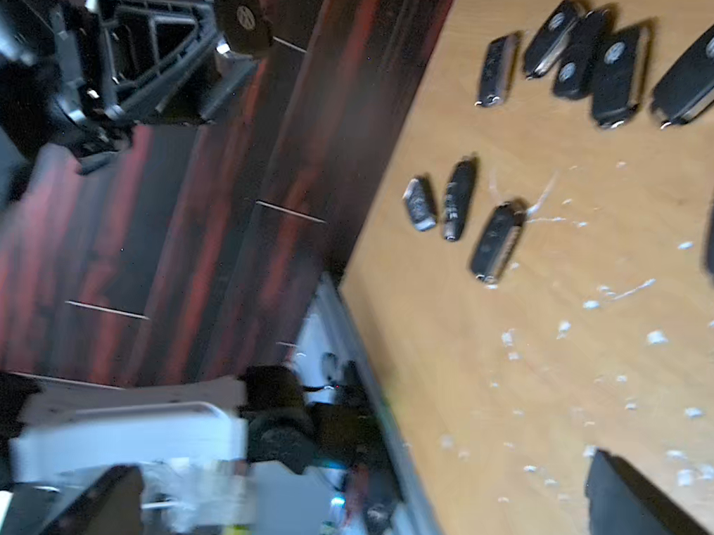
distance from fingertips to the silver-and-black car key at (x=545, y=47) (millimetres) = 408
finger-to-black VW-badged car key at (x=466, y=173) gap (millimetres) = 412
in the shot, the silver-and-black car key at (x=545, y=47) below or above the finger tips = above
